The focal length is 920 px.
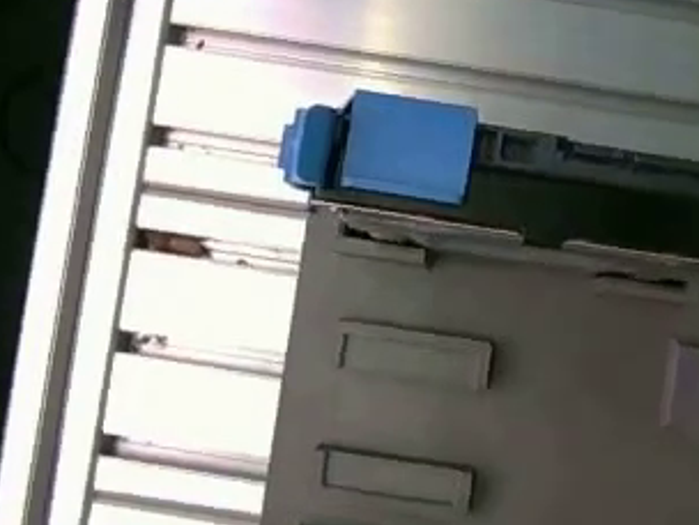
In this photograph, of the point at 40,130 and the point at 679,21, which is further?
the point at 40,130

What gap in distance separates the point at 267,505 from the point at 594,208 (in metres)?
0.203

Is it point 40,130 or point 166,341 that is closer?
point 166,341

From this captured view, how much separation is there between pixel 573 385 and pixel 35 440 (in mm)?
205

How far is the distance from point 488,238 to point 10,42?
1148 mm

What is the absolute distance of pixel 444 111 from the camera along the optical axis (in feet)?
0.623

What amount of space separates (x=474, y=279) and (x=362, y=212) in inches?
5.52

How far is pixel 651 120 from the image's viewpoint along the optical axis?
13.34 inches

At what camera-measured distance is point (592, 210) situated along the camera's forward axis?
0.189m

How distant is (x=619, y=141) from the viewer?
0.340 meters

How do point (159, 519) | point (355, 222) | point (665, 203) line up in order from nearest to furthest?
point (665, 203), point (355, 222), point (159, 519)

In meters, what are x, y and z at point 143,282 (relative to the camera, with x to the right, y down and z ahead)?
(-0.078, 0.007, 0.362)

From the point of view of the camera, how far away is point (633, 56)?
1.114 ft

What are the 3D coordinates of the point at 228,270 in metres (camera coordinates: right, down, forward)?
(-0.045, 0.003, 0.358)

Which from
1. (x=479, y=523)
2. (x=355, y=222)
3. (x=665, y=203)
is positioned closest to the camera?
(x=665, y=203)

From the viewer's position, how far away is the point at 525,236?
19.1cm

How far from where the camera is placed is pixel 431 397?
337 mm

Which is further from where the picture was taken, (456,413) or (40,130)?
(40,130)

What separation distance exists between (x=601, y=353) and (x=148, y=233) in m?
0.180

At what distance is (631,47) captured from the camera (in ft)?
1.115

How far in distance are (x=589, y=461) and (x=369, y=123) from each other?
192 mm

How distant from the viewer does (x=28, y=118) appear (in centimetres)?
122.9

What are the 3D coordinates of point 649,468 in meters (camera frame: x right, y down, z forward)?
(0.111, 0.076, 0.328)
